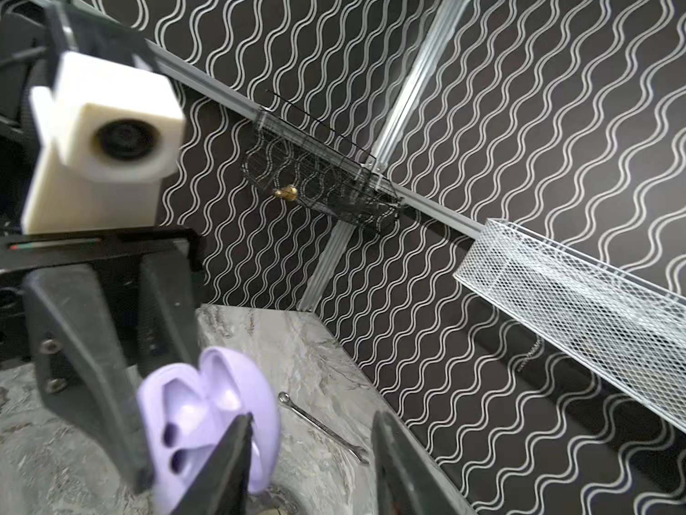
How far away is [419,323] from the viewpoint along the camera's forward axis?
2.359 ft

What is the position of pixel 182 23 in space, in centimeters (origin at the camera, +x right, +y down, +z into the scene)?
(-25.4, -34.6, 45.8)

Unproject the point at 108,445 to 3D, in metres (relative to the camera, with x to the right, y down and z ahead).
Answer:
(-0.084, 0.063, 0.102)

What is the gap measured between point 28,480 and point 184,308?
320mm

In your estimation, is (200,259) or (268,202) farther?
(268,202)

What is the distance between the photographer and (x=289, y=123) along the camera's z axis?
61.7 centimetres

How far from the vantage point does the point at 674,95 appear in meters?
0.516

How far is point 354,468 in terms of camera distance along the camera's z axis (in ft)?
1.593

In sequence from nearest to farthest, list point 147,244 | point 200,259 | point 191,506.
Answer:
point 191,506
point 147,244
point 200,259

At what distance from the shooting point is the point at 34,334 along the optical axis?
10.8cm

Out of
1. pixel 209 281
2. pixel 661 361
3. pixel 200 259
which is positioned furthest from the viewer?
pixel 209 281

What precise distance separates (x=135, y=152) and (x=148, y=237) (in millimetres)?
61

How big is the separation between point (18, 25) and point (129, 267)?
14.0 centimetres

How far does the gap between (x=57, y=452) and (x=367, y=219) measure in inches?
27.06

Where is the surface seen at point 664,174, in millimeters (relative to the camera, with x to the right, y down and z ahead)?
(474, -116, 508)

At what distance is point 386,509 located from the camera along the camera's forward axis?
0.086 meters

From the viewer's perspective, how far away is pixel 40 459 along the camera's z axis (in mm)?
280

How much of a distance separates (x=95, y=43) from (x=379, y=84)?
0.753 meters

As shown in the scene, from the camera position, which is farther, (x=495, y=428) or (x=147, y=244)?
(x=495, y=428)

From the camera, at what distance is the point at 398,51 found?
0.732m

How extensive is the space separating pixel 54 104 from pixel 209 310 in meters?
0.601

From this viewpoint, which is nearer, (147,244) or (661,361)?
(147,244)

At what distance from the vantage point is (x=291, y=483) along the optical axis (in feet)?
1.334
